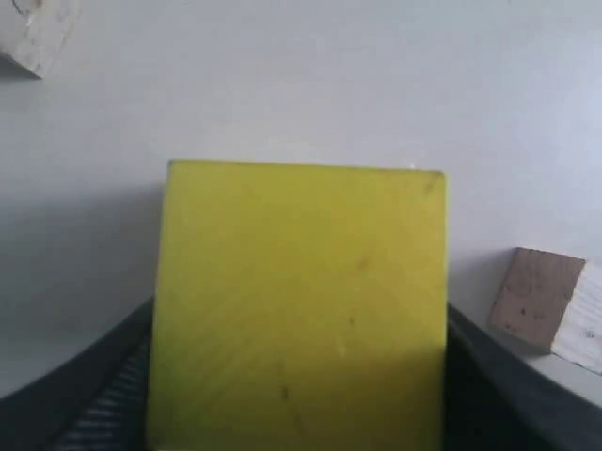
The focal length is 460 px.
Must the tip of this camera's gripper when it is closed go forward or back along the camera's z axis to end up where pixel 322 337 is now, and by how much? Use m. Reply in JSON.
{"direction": "back", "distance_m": 0.035}

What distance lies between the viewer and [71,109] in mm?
221

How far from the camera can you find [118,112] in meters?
0.23

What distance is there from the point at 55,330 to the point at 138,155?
0.301 feet

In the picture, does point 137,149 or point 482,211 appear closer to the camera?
point 137,149

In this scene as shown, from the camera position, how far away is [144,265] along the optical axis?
229 millimetres

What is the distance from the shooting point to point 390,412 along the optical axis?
0.07m

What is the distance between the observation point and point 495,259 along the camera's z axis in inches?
10.57

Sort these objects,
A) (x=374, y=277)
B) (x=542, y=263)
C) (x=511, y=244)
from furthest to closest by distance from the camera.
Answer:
(x=511, y=244)
(x=542, y=263)
(x=374, y=277)

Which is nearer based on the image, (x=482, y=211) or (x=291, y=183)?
(x=291, y=183)

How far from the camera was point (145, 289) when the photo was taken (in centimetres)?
22.9

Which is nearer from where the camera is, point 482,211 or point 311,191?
point 311,191

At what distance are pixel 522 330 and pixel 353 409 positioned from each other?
0.19 meters

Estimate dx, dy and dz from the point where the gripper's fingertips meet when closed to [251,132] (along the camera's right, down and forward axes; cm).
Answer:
(-2.6, -6.9, 11.8)

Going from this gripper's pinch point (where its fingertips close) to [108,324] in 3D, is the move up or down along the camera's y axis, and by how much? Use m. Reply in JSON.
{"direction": "down", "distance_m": 0.026}

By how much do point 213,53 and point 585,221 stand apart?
236mm

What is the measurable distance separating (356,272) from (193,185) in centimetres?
3.5

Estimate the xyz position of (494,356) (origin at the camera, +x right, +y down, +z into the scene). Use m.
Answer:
(0.034, 0.027, 0.082)

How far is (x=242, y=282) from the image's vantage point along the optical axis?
0.09m

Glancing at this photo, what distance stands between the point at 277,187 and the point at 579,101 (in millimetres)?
260

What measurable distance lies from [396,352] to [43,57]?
0.658 ft

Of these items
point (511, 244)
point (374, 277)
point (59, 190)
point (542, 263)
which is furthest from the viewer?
point (511, 244)

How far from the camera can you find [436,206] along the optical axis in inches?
3.61

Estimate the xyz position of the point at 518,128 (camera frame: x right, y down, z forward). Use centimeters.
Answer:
(12.7, -4.4, 26.9)

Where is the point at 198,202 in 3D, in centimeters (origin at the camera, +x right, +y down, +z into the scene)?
(-1.9, 0.0, 8.8)

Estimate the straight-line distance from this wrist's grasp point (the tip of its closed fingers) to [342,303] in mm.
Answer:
37

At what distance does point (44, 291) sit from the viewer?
0.722ft
